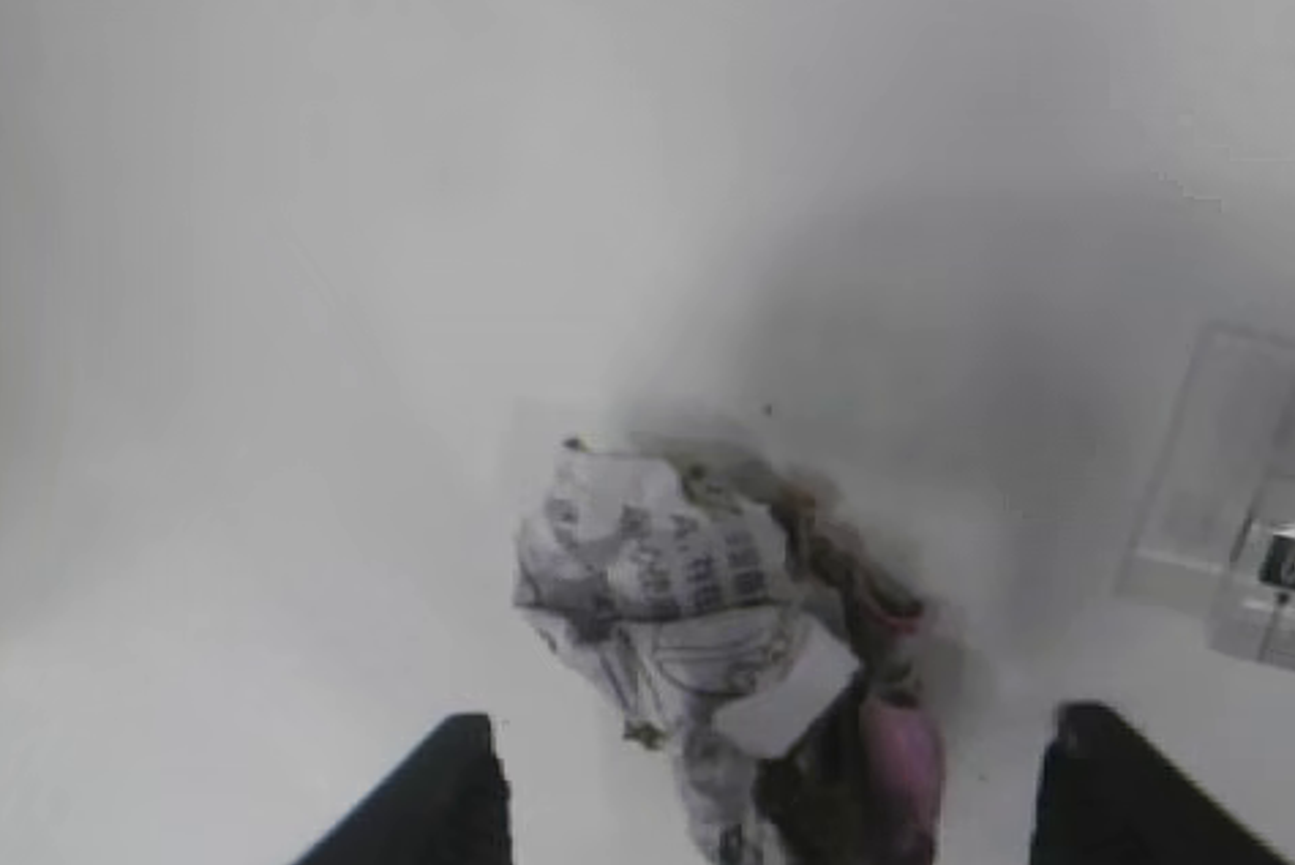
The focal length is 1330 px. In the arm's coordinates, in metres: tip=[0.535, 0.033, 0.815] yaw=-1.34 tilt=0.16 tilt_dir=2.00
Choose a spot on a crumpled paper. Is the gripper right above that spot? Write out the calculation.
Crumpled paper: pixel (732, 724)
Where the gripper would land: (763, 748)
Gap right in the picture ≈ -0.003 m
Gap up in the picture ≈ 0.004 m
Picture right, in the arm's axes = (cos(yaw), sin(yaw)) = (cos(-1.34), sin(-1.34)) = (0.229, -0.973)
Picture up, in the arm's axes = (-sin(yaw), cos(yaw)) = (0.973, 0.229)
Move = gap right · picture right + gap up · picture up = -0.003 · (0.229, -0.973) + 0.004 · (0.973, 0.229) = (0.003, 0.004) m
Goal = tip + move = (0.535, 0.033) + (0.003, 0.004) = (0.538, 0.037) m
Distance to move = √(0.003² + 0.004²) = 0.005 m
Lined up (within 0.02 m)? 0.005 < 0.02, so yes
